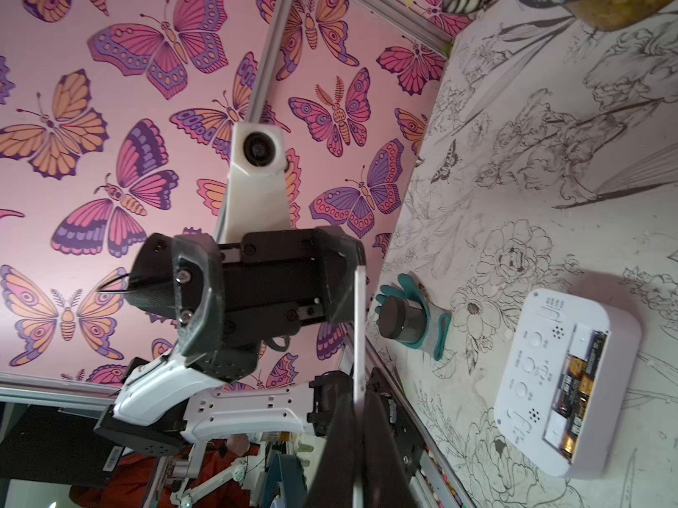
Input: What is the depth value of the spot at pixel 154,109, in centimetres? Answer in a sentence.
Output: The camera sees the spot at pixel 154,109 at a depth of 63.4 centimetres.
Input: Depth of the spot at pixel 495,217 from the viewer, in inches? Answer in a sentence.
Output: The spot at pixel 495,217 appears at a camera distance of 15.7 inches.
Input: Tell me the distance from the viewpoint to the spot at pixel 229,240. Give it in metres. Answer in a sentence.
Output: The spot at pixel 229,240 lies at roughly 0.206 metres from the camera.
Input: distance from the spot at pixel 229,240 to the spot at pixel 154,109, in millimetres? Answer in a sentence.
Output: Between the spot at pixel 229,240 and the spot at pixel 154,109, the distance is 602 millimetres.
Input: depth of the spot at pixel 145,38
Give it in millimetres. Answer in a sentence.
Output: Relative to the camera, the spot at pixel 145,38 sits at a depth of 608 millimetres.
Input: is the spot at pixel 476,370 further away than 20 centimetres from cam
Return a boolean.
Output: True
